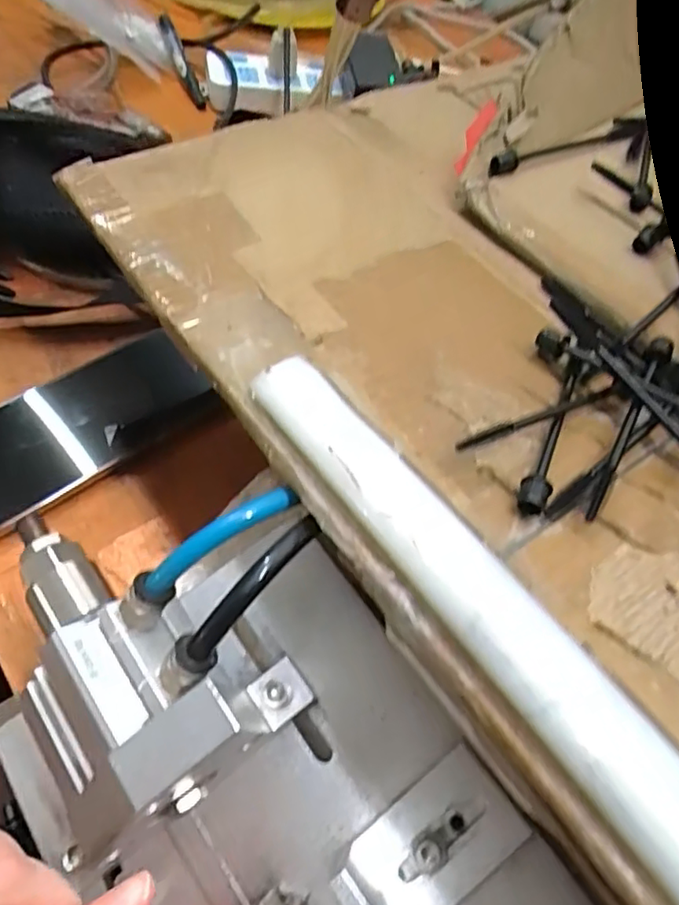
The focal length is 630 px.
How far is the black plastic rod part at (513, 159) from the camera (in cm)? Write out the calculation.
Opposite edges: (492, 156), (644, 137)
True size ≈ 8.3 cm
Apparent size = √((644 − 492)² + (156 − 137)²) = 153 px
Distance = focal length × true size ÷ apparent size = 630 × 8.3 ÷ 153 = 34.2 cm
